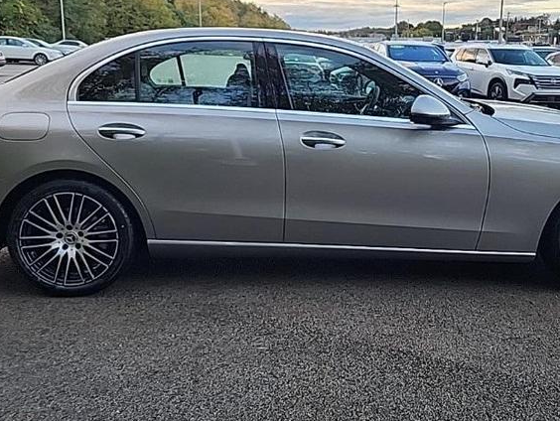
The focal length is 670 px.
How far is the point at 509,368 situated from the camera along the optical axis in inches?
124

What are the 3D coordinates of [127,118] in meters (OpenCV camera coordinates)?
(-0.87, -0.53, 3.86)

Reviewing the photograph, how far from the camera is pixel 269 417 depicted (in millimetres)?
2805

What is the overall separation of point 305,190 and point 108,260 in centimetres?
123

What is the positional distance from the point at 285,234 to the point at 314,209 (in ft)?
0.78

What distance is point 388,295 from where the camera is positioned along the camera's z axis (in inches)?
158

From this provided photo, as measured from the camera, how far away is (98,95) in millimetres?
3931

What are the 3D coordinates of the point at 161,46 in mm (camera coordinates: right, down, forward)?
(-709, -985, 3980)

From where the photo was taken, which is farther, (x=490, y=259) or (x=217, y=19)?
(x=217, y=19)

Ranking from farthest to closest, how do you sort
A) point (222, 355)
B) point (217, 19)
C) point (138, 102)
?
point (217, 19), point (138, 102), point (222, 355)

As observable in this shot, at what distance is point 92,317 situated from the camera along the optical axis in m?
3.77

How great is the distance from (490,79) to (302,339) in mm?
14127

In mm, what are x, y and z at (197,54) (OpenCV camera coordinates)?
(-497, -940, 3981)

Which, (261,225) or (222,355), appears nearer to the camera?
(222,355)

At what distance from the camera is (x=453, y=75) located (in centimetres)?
1528

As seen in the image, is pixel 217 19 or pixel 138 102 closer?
pixel 138 102

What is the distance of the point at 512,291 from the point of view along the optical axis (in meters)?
4.09

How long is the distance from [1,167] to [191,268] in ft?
4.37

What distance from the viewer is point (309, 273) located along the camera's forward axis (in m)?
4.37

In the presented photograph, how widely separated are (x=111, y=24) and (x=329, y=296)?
68658mm

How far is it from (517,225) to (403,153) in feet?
2.72

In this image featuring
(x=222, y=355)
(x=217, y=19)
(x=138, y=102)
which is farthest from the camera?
(x=217, y=19)

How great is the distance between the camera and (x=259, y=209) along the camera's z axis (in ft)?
12.9
